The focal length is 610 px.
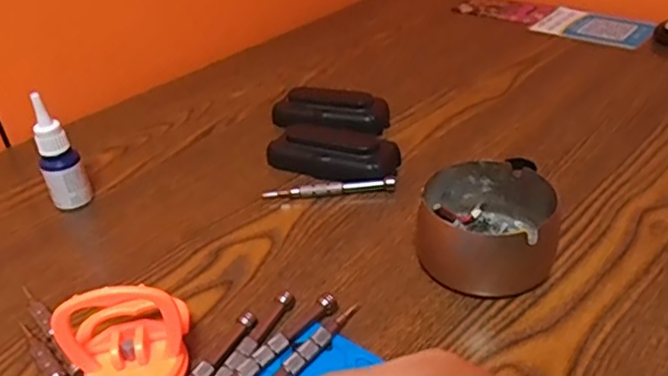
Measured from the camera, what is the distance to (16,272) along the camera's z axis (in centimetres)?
42.9

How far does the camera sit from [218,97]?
65.5cm

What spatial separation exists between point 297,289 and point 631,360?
198 millimetres

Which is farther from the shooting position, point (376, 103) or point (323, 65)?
point (323, 65)

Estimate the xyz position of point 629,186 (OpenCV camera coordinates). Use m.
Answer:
(0.225, -0.001, 0.462)

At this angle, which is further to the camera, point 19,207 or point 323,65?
point 323,65

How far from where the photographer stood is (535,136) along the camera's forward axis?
1.759 ft

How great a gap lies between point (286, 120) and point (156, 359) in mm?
301

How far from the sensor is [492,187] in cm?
42.8

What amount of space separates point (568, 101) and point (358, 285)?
0.318 metres

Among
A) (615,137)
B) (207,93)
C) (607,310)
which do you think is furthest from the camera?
(207,93)

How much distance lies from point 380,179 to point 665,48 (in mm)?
432

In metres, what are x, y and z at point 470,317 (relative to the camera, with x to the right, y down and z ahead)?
(0.082, 0.077, 0.365)

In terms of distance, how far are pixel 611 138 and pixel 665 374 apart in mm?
257

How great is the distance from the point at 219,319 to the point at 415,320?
0.395 feet

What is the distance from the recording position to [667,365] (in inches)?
12.83

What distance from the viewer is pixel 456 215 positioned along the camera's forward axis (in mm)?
432

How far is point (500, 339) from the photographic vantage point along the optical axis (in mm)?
347

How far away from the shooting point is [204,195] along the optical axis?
49.8cm

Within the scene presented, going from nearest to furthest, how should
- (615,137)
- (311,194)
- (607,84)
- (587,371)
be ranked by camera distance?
(587,371), (311,194), (615,137), (607,84)

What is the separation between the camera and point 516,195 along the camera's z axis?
1.390 feet

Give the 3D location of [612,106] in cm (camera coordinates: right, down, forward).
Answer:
(26.2, -7.7, 57.2)

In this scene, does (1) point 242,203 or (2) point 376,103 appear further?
(2) point 376,103
